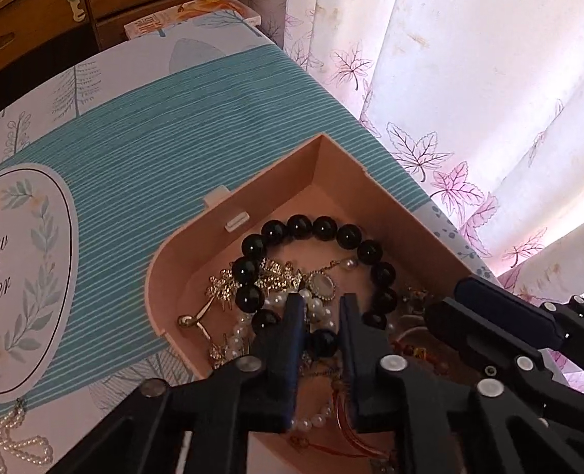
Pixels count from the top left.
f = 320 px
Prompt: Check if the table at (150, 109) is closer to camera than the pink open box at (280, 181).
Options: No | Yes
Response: No

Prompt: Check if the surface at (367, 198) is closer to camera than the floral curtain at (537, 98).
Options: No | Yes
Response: Yes

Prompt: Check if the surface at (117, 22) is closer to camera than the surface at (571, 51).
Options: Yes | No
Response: No

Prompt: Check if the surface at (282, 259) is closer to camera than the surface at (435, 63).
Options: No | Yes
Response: Yes

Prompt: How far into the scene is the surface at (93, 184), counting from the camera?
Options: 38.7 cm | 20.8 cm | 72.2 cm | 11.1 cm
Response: 20.8 cm

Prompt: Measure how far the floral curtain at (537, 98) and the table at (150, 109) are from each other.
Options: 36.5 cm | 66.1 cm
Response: 36.5 cm

